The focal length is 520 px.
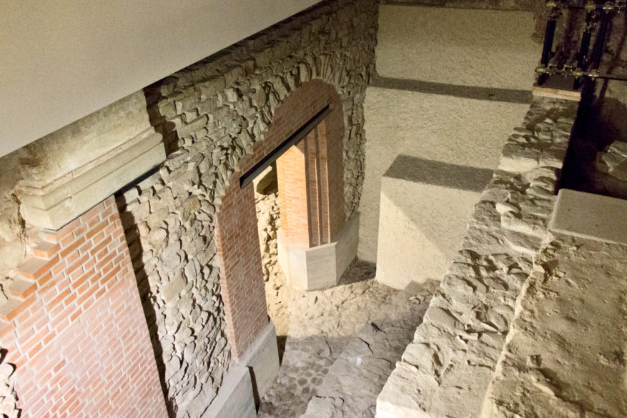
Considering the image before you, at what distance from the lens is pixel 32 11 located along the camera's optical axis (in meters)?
1.92

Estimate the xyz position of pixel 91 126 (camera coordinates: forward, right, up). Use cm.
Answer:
(286, -121, 45)

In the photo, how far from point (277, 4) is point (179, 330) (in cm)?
264

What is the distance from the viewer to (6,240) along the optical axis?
272cm

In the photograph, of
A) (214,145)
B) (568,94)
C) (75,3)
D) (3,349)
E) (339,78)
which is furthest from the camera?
(339,78)

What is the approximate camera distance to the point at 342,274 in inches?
303

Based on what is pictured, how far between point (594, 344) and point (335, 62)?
177 inches

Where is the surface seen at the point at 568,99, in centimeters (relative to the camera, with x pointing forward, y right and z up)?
(501, 246, 106)

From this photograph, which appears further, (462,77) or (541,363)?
(462,77)

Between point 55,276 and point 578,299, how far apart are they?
274cm

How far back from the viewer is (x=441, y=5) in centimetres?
637

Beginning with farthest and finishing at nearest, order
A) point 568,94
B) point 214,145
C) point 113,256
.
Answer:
point 568,94
point 214,145
point 113,256

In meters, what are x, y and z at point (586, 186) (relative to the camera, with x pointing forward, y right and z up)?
(4.27, 2.25, 0.18)

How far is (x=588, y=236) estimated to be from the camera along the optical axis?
2886mm

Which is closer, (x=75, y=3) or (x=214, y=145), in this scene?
(x=75, y=3)

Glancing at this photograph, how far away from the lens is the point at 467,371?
2.42 meters

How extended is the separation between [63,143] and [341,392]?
3431 millimetres

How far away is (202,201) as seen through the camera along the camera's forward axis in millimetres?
4166

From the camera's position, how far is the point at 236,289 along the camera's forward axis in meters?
4.86

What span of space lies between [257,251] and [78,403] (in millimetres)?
2257

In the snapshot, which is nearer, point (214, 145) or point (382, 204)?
point (214, 145)

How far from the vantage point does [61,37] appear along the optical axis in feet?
6.91

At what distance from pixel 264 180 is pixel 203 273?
13.5 feet
